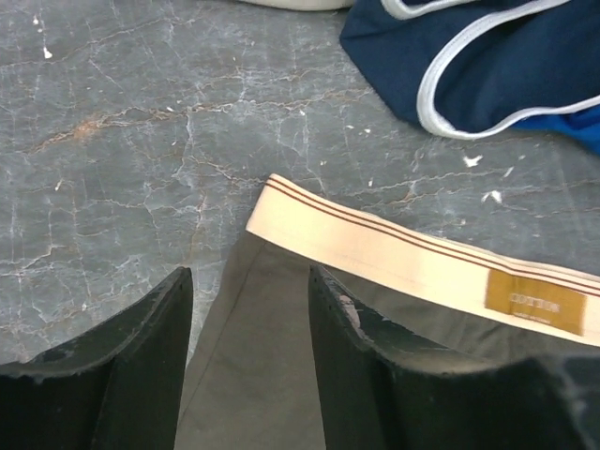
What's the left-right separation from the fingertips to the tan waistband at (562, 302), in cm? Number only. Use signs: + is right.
17.4
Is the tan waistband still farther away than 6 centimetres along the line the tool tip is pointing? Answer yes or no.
No.
